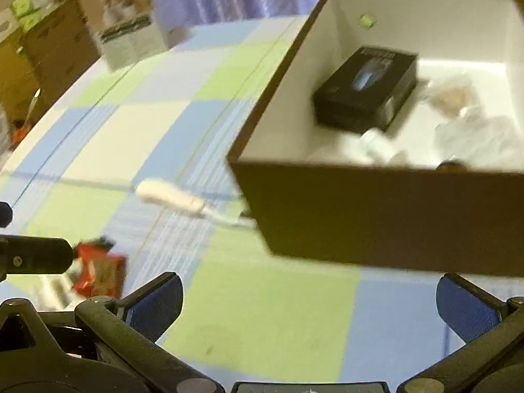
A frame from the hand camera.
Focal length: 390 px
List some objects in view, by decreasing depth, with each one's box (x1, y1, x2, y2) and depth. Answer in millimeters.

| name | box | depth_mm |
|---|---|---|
| clear plastic bag | [422, 74, 483, 119] | 422 |
| black small box | [313, 46, 417, 134] | 416 |
| white handled tool | [136, 179, 255, 228] | 413 |
| red snack packet | [74, 243, 127, 298] | 332 |

